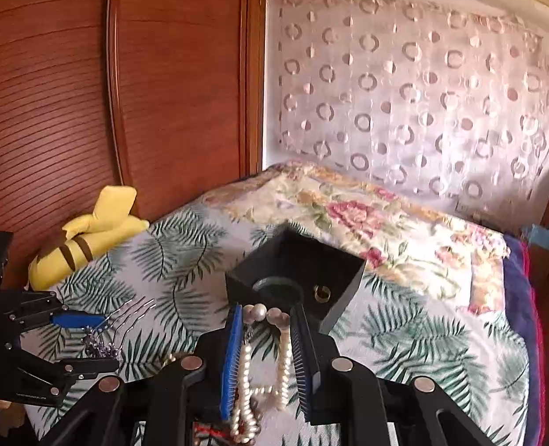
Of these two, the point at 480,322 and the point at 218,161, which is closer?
the point at 480,322

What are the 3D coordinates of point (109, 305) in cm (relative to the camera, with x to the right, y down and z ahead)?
(-23.1, 11.1, 31.6)

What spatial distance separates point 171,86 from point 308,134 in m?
1.460

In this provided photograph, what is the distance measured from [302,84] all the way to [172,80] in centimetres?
138.8

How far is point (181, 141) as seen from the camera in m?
1.073

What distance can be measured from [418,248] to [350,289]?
806 millimetres

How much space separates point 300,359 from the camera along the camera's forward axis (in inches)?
3.32

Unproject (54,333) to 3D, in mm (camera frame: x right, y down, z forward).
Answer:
(-301, 144, 256)

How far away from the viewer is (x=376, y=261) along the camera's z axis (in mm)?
864

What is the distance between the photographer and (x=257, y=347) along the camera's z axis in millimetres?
279

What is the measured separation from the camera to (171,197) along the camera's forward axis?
44.18 inches

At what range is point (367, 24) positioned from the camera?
1515mm

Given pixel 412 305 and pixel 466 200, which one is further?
pixel 466 200

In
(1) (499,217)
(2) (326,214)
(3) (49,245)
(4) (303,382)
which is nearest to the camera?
(4) (303,382)

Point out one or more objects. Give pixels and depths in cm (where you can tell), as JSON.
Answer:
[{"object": "small gold ring", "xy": [322, 293]}, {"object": "dark bangle", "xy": [277, 289]}, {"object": "box", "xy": [347, 283]}, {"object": "pearl necklace", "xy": [284, 370]}, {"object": "yellow plush toy", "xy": [92, 234], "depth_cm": 61.0}]

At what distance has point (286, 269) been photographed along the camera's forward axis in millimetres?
382

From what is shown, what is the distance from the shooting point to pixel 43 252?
0.490m

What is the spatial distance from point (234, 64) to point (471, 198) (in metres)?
1.803
